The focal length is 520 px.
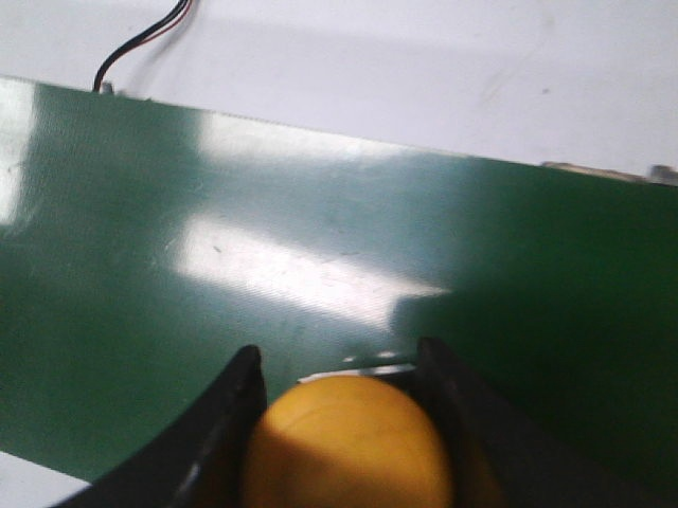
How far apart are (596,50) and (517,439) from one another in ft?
0.78

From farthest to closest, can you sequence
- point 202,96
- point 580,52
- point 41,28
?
point 41,28
point 202,96
point 580,52

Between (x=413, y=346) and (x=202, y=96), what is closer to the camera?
(x=413, y=346)

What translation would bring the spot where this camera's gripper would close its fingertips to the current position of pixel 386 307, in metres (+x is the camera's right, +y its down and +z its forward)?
(0.015, -0.009, 0.067)

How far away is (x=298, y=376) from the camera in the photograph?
7.39 inches

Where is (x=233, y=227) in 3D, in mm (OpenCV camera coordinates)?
(-39, -6, 198)

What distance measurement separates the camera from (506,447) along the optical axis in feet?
0.24

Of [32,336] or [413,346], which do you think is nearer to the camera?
[413,346]

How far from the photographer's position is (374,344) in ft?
0.60

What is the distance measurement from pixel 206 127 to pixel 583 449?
17.5 centimetres

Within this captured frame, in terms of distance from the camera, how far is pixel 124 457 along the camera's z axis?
197mm

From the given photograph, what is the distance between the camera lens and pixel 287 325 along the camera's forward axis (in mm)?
190

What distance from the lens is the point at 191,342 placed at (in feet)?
0.65

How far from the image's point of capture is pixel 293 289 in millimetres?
191

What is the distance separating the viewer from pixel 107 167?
0.694 feet

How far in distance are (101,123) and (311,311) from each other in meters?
0.12

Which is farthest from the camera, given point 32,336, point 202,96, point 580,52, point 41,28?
point 41,28

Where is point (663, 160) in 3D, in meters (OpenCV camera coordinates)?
(0.149, -0.037, 0.240)

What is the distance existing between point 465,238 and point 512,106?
0.353 feet

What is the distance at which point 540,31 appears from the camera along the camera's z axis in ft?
0.85

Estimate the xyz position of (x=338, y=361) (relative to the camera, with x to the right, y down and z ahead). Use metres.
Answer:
(0.001, 0.042, 0.185)

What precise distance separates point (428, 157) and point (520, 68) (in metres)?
0.11

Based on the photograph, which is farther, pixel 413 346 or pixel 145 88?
pixel 145 88

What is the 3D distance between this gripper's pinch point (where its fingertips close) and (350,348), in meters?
0.07

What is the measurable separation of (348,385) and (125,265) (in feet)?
0.46

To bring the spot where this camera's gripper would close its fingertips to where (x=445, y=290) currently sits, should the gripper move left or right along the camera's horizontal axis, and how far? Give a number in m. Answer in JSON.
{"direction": "right", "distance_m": 0.035}

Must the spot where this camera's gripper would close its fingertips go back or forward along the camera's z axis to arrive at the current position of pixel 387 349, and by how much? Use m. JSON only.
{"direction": "forward", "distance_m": 0.066}
